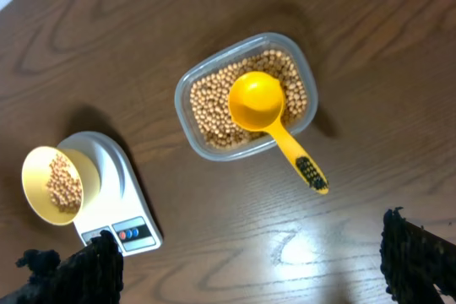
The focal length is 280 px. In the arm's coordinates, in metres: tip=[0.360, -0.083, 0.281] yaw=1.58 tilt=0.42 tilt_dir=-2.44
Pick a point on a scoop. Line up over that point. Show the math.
Scoop: at (257, 100)
Spot straight below the gripper: (296, 162)
Error right in the image ≈ -0.046 m
Error up in the image ≈ 0.068 m
Image right, in the arm's axes = (cos(yaw), sin(yaw)) = (cos(1.58), sin(1.58)) = (-0.009, 1.000)
Image up, in the arm's axes = (-sin(yaw), cos(yaw)) = (-1.000, -0.009)
Move = error right × image right + error up × image up = -0.046 × (-0.009, 1.000) + 0.068 × (-1.000, -0.009) = (-0.068, -0.047) m
Goal = tip + move = (0.360, -0.083) + (-0.068, -0.047) = (0.292, -0.130) m
Distance to move = √((-0.068)² + (-0.047)²) = 0.083 m
Already lined up (within 0.02 m)? 0.083 ≥ 0.02, so no
